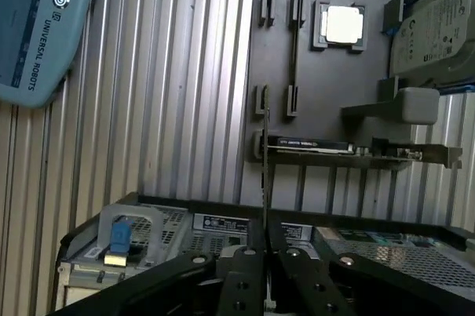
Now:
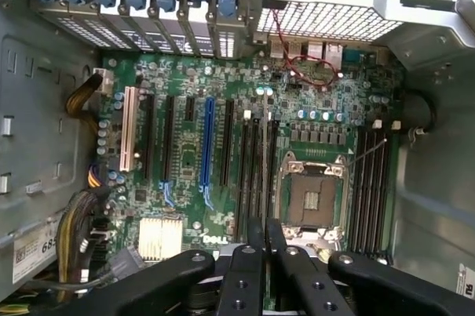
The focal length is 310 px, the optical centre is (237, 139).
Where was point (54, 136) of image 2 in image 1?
out of view
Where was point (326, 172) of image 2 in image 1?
out of view
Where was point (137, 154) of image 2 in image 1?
out of view
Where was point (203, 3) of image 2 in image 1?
hidden
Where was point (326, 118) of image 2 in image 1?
hidden
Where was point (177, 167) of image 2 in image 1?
out of view
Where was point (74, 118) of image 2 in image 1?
hidden
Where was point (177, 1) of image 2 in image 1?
hidden
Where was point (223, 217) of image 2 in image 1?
out of view
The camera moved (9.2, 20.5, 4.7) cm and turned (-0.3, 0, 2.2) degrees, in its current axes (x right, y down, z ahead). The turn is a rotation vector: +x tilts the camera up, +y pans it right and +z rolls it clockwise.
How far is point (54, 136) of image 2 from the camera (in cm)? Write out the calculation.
Same point in image 1: out of view, so can't triangulate
Depth ≈ 26.0 cm
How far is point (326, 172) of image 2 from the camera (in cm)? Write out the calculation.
Same point in image 1: out of view, so can't triangulate
Depth ≈ 33.3 cm
